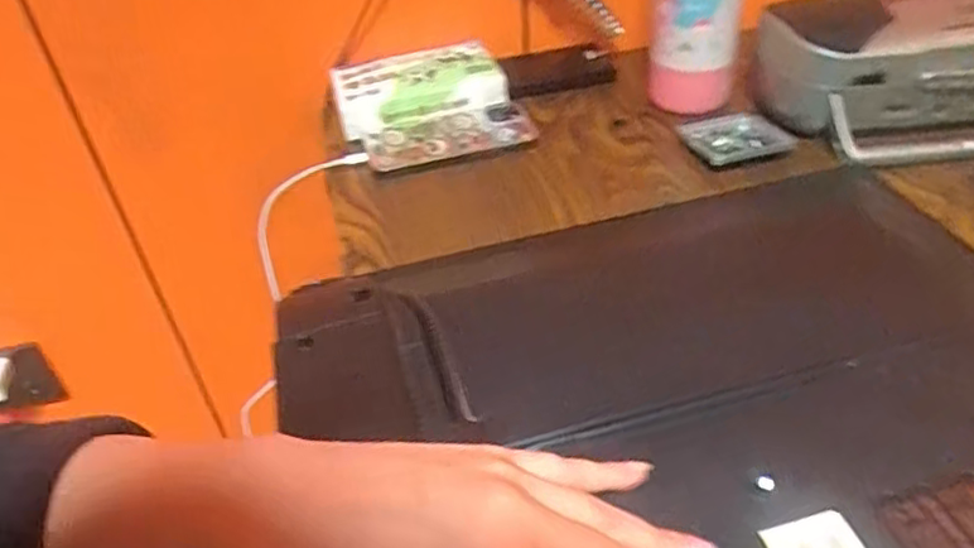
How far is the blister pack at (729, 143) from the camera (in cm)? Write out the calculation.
Opposite edges: (675, 129), (797, 142)
True span: about 9.4 cm
Span in the image = sqrt((797 - 675)^2 + (142 - 129)^2) = 123 px
Focal length: about 740 px
Depth = focal length * true span / span in the image = 740 * 9.4 / 123 = 56.6 cm
